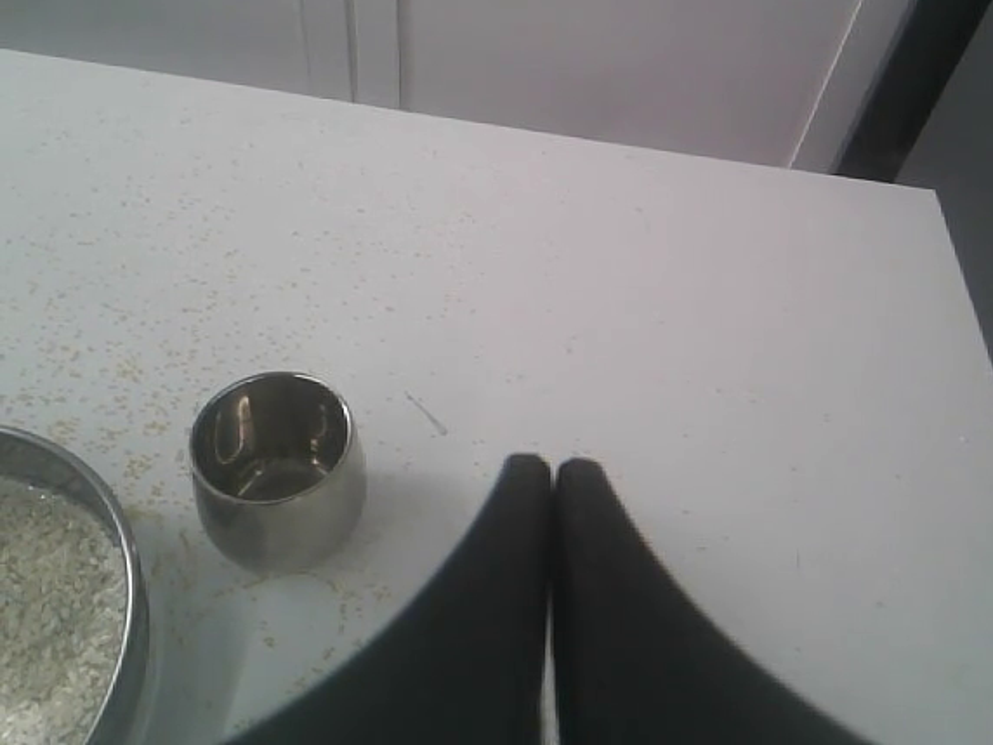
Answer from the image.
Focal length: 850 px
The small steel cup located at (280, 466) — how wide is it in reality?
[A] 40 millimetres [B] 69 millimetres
B

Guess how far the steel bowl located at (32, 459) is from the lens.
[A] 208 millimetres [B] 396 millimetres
B

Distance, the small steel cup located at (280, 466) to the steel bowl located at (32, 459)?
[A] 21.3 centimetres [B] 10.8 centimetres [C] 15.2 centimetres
B

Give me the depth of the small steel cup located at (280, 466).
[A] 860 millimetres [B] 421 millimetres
B

